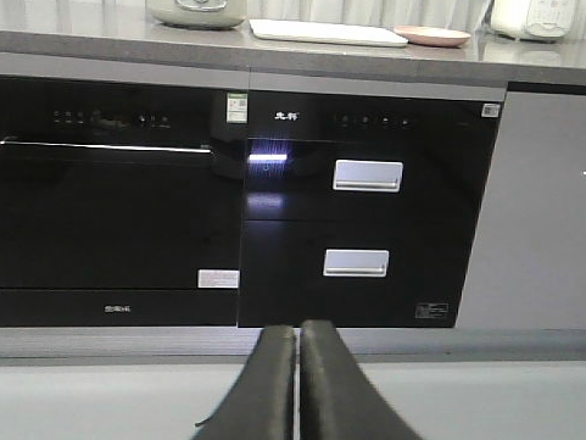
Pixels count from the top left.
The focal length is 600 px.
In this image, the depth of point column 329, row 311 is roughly 159.1 cm.
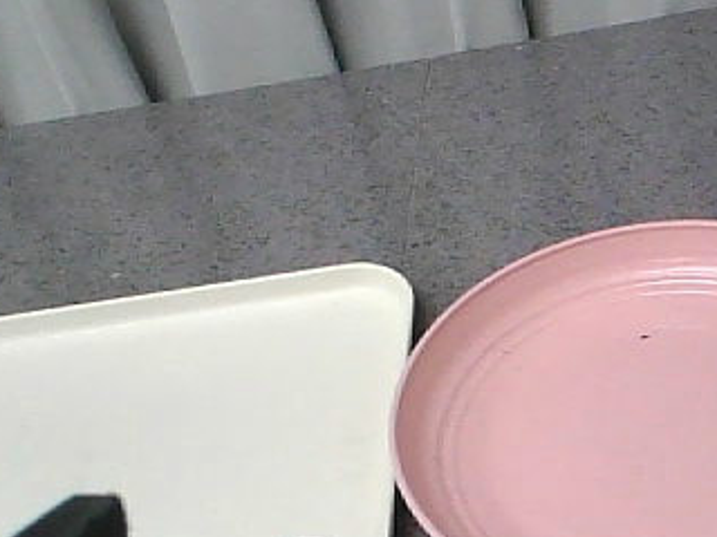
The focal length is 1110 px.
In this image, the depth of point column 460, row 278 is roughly 52.0 cm.
